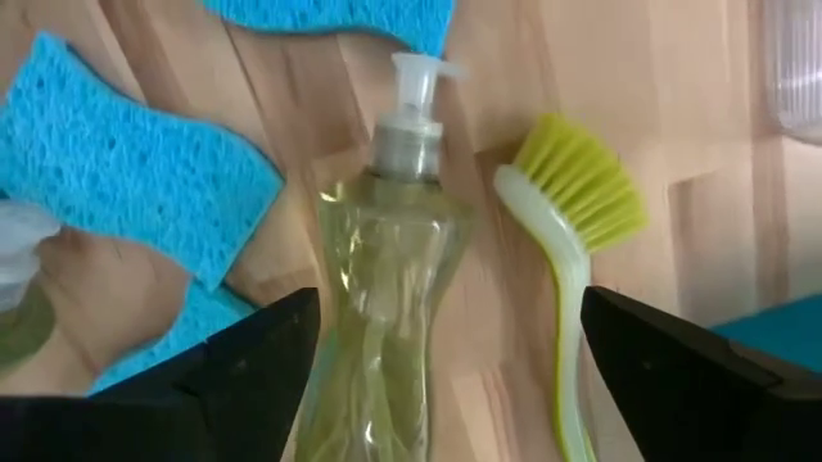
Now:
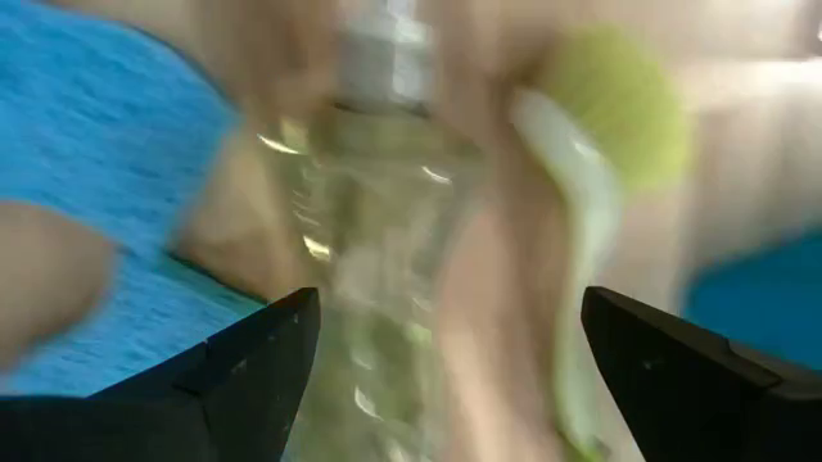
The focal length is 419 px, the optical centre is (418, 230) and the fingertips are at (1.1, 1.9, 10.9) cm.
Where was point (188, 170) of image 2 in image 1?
[248, 222]
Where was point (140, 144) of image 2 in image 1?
[217, 203]
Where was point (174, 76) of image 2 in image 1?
[245, 158]
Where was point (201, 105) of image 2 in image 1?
[260, 179]
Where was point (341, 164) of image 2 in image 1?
[372, 216]
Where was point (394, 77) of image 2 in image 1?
[415, 157]
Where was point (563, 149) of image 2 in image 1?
[534, 213]
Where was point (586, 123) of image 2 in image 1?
[549, 193]
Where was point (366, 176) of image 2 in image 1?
[390, 225]
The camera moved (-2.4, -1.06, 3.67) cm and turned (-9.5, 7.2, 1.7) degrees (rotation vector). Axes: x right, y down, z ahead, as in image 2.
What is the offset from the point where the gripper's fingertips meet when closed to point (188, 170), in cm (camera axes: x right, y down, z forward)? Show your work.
Match in image 1: (248, 222)
Lens distortion: small, but there's too little parallax to triangulate reliably
Estimated depth ≈ 13.5 cm
Right of the camera = (x − centre x) × depth / focal length = (188 − 418) × 13.5 / 419 = -7.4 cm
Down from the camera = (y − centre y) × depth / focal length = (170 − 230) × 13.5 / 419 = -1.9 cm
Offset = (right, down, depth) − fingertips = (-7.4, -1.9, 13.5) − (1.1, 1.9, 10.9) = (-8.5, -3.8, 2.6) cm
Would the fingertips close on that exact spot? no
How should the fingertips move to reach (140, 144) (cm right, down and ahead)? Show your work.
Match in image 1: (217, 203)
Lens distortion: small
With the camera's turn undone = (217, 203) rotated by (9.5, -7.2, -1.7) degrees = (140, 135)
Parallax in y = 135 − 144 = -9 px, too small to triangulate
Estimated depth ≈ 12.7 cm
Right of the camera ≈ -8.6 cm
Down from the camera ≈ -2.6 cm
Offset = (right, down, depth) − fingertips = (-8.6, -2.6, 12.7) − (1.1, 1.9, 10.9) = (-9.7, -4.5, 1.8) cm
Would the fingertips close on that exact spot? no
